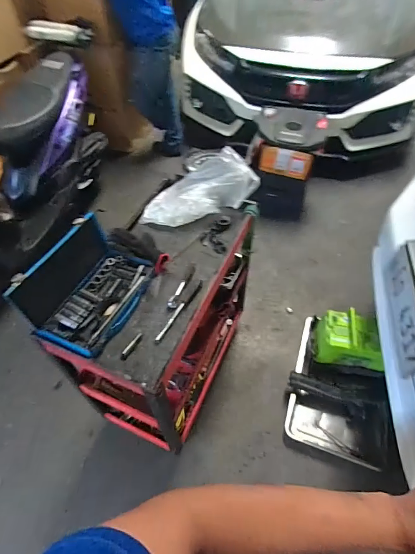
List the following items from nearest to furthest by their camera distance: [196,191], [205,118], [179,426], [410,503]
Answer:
1. [410,503]
2. [196,191]
3. [179,426]
4. [205,118]

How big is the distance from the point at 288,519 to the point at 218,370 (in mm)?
1167

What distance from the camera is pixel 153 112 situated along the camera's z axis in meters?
2.414

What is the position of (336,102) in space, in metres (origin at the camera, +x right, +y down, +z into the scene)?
(0.812, -1.098, 2.106)

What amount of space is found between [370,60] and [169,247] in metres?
2.058

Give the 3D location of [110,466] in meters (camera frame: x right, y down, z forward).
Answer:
(-0.375, 0.733, 1.297)

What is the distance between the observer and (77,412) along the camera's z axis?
1398 mm

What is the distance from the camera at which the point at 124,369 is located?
77.7cm

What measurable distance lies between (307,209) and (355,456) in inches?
55.29

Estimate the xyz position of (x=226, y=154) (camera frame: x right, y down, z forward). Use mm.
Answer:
(62, -388, 1061)

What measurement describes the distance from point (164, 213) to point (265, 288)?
0.826 metres

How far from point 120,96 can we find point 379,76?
5.577ft

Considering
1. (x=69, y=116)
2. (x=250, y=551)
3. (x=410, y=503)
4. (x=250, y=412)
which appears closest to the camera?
(x=250, y=551)

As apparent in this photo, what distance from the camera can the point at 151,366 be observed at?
2.581ft

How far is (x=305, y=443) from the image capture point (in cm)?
129.9

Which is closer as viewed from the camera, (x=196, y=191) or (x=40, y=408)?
(x=196, y=191)

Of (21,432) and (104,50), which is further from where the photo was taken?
(104,50)

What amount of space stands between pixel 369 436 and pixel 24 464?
1.381m

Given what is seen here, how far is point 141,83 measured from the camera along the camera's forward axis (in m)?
2.264

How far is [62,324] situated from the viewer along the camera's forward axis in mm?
802

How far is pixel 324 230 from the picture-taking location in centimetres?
190.2

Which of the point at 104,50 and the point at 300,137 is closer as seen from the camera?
the point at 300,137

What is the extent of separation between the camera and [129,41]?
209.9 centimetres
